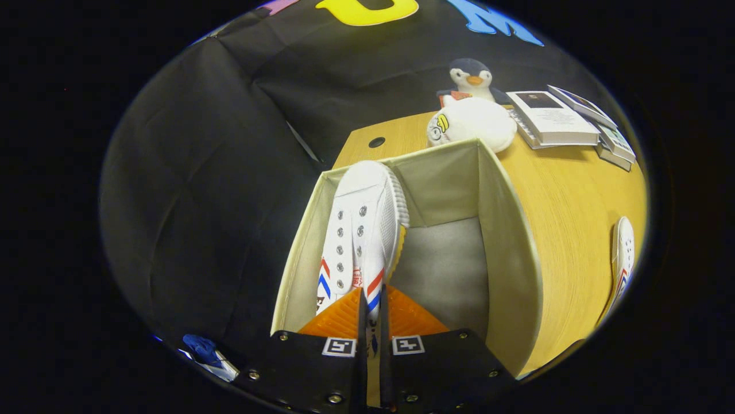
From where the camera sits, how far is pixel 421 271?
0.272 metres

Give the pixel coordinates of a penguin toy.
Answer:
(471, 77)

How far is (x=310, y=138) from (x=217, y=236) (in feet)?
2.085

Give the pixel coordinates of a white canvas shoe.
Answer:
[364, 230]

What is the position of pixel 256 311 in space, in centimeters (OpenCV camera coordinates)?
(-43.5, 42.2, 51.9)

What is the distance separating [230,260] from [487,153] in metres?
0.797

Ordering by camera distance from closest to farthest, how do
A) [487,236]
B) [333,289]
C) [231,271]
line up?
[333,289] < [487,236] < [231,271]

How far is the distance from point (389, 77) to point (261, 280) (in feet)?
3.250

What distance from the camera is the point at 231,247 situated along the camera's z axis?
0.559m

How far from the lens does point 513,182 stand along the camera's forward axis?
0.268 meters

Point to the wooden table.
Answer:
[574,195]

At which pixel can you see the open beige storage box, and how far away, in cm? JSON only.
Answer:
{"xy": [511, 241], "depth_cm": 11.9}

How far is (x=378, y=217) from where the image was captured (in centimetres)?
13.4

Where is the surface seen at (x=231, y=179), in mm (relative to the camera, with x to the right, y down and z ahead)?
(-532, -150, 558)

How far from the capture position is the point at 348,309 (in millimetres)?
103

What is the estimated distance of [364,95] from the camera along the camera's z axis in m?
0.561

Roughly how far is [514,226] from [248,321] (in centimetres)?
79.7

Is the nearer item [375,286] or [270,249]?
[375,286]

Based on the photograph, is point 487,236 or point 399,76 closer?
point 487,236

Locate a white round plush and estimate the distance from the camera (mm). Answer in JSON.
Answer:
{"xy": [474, 123], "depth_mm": 266}

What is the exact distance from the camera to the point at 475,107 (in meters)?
0.258

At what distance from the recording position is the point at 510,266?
0.122 meters
